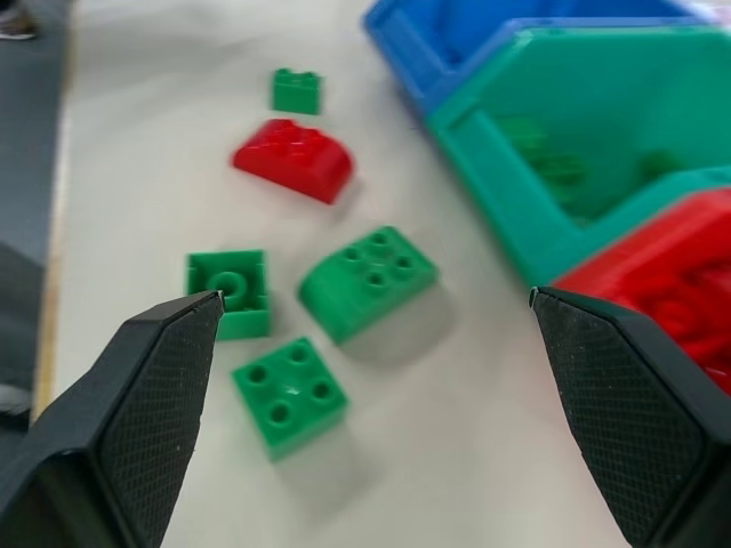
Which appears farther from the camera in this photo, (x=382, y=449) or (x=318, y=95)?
(x=318, y=95)

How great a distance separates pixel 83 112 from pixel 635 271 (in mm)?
298

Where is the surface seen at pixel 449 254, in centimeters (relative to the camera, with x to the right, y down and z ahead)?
(4.5, -1.0, 22.8)

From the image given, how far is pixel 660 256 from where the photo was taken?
163 mm

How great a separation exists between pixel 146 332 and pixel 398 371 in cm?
13.0

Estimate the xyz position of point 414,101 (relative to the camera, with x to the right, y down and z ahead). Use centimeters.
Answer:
(3.2, -10.1, 26.4)

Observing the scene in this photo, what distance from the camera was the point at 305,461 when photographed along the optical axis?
161mm

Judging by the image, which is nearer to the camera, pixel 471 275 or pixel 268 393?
pixel 268 393

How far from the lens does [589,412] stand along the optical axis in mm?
80

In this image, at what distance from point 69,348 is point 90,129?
144 mm

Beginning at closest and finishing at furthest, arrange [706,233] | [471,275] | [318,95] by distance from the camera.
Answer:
[706,233] < [471,275] < [318,95]

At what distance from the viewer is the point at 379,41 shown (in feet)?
0.952

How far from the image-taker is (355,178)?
10.18 inches

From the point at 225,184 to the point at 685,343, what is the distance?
0.226 metres

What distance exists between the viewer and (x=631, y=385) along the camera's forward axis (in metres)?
0.068

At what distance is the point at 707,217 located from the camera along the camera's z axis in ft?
0.505

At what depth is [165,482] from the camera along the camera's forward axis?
0.070 meters

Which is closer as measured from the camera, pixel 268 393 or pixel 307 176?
pixel 268 393

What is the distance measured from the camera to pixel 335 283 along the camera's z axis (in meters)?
0.191

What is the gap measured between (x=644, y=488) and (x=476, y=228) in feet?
0.602

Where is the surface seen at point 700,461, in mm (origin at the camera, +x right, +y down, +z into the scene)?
(43, 24, 56)

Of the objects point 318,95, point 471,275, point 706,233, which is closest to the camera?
point 706,233

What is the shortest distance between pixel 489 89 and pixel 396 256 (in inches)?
3.98
